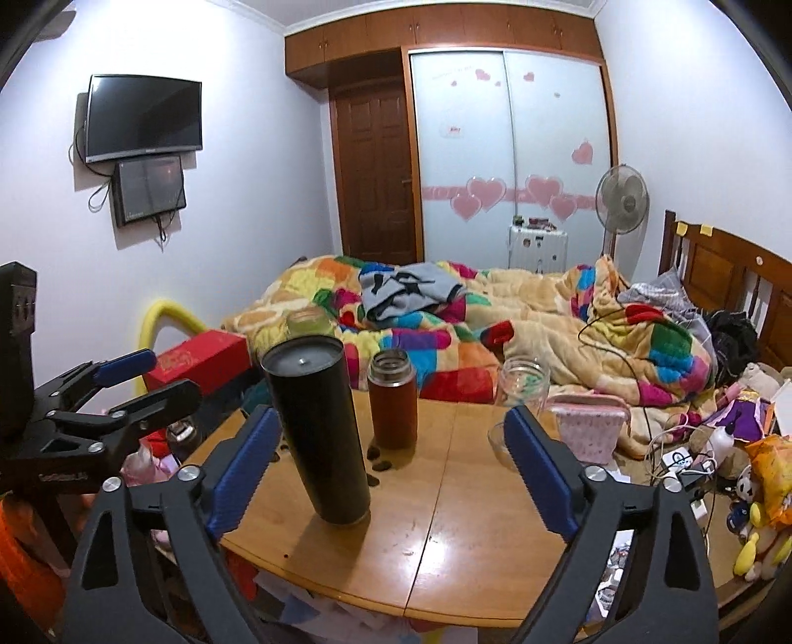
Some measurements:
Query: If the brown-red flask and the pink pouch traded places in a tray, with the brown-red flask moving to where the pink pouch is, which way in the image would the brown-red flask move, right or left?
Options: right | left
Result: right
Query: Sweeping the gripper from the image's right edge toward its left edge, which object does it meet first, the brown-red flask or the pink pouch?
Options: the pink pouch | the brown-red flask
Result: the pink pouch
